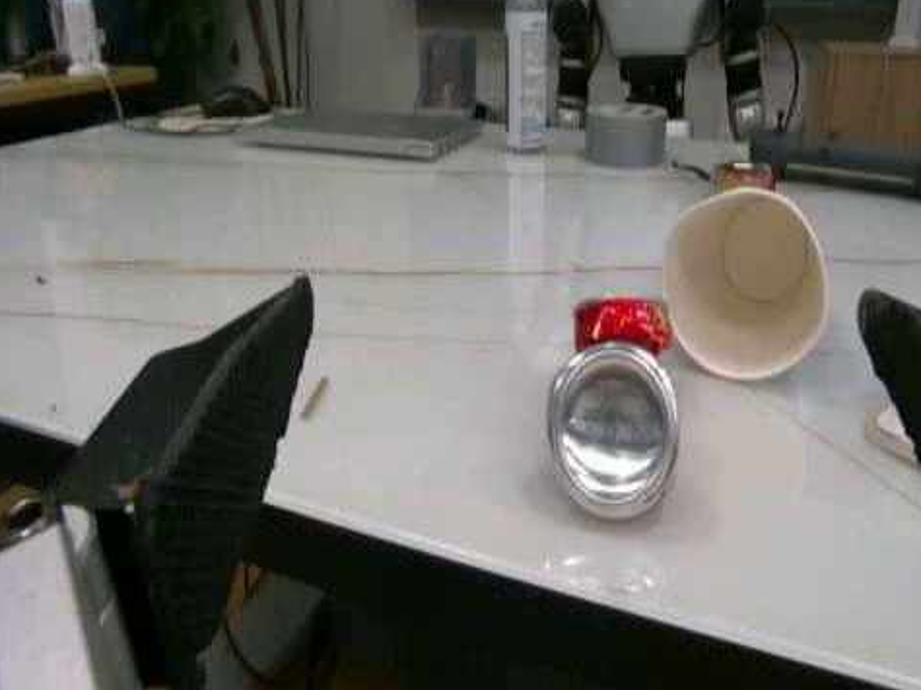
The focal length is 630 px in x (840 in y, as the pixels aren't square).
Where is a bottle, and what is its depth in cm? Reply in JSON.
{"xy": [525, 6], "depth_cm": 80.7}
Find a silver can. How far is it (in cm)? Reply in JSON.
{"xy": [611, 395], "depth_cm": 27.3}
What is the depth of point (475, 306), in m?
0.454
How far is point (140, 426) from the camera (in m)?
0.080
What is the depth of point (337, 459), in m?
0.312
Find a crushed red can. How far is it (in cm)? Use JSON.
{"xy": [636, 321], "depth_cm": 33.5}
